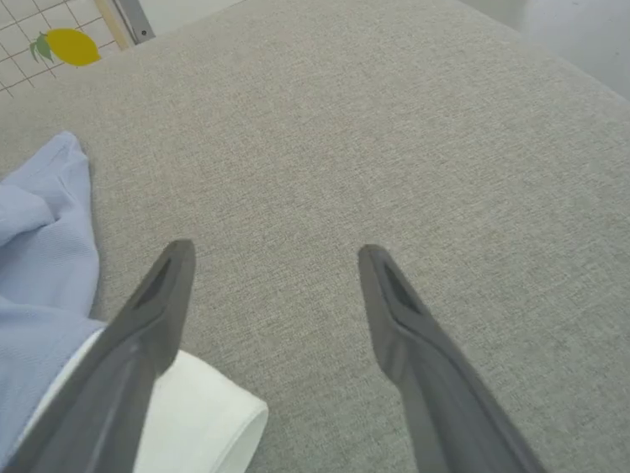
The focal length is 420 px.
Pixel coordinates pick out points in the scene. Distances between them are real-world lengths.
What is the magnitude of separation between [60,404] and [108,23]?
890 millimetres

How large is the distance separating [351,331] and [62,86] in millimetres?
342

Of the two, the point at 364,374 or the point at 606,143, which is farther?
the point at 606,143

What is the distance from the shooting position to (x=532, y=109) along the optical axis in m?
0.261

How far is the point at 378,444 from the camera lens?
15.8 cm

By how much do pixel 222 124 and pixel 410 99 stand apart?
123 mm

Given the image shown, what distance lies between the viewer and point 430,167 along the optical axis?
0.773 ft

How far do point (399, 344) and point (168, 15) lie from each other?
1.098 metres

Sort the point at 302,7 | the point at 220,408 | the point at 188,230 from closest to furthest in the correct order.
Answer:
the point at 220,408 → the point at 188,230 → the point at 302,7

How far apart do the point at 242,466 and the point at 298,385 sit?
0.118ft

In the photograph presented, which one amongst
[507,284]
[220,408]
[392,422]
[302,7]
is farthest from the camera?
[302,7]

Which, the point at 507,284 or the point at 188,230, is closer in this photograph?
the point at 507,284

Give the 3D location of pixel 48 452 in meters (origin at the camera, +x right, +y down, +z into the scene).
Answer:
(-0.037, 0.031, 0.055)

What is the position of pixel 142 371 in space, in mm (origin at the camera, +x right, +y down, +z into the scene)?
(-32, 25, 75)

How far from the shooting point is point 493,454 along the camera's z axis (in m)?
0.062

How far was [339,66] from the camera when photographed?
30.0 centimetres

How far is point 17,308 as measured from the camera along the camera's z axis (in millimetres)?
163

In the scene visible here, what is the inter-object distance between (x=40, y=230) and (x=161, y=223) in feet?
0.207

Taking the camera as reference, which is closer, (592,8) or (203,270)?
(203,270)

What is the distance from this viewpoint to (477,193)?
22.4cm

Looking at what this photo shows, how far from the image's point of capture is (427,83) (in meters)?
0.280

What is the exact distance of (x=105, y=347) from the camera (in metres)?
0.073

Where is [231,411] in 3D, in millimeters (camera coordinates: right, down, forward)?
(-28, 59, 141)
